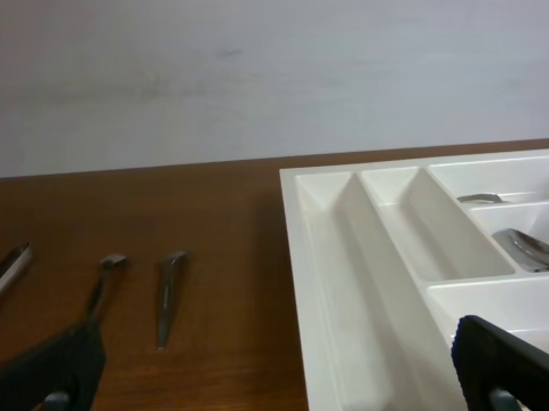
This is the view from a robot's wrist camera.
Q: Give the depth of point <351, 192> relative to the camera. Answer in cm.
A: 45.1 cm
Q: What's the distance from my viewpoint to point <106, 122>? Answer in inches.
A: 22.8 in
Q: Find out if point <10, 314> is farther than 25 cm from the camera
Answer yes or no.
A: yes
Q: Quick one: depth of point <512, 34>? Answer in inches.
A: 21.3 in
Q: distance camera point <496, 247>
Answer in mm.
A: 317 mm
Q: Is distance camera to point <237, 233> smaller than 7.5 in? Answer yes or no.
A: no
